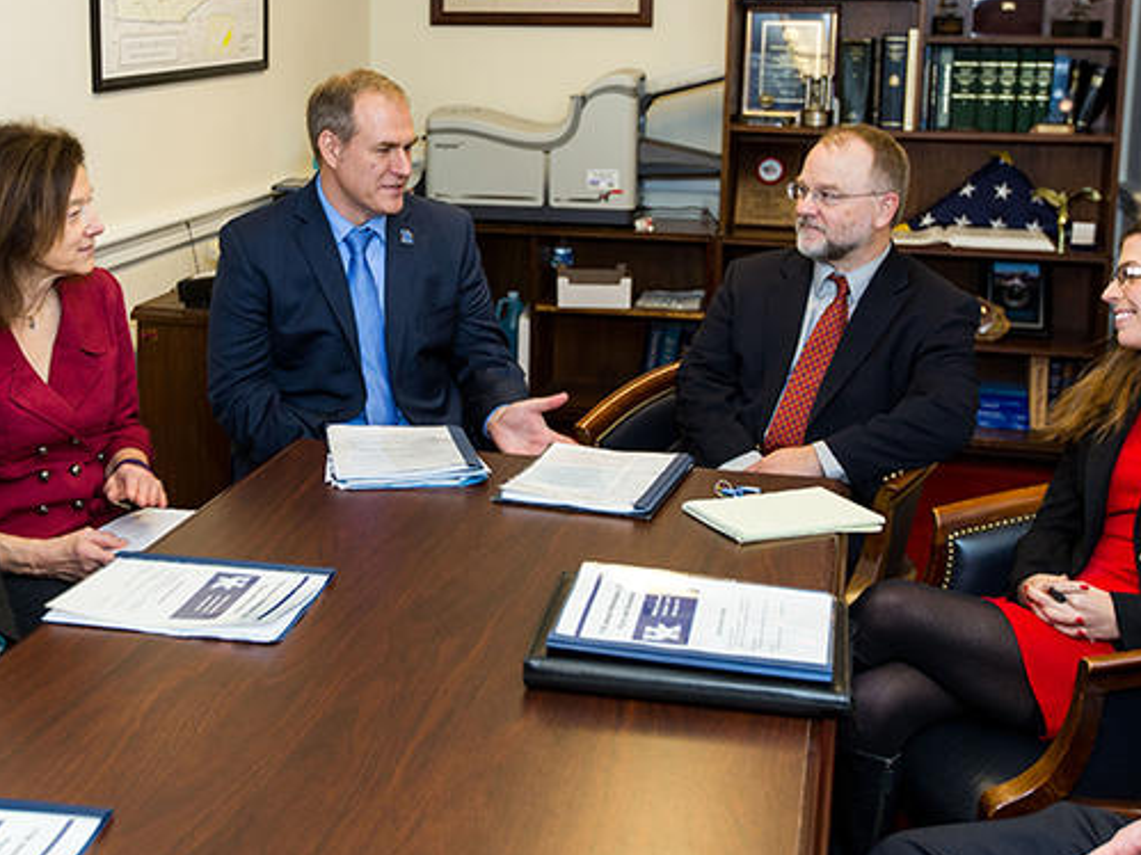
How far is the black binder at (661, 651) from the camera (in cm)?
157.7
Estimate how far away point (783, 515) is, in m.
2.199
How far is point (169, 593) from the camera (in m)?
1.836
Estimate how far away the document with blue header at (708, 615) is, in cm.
171.8
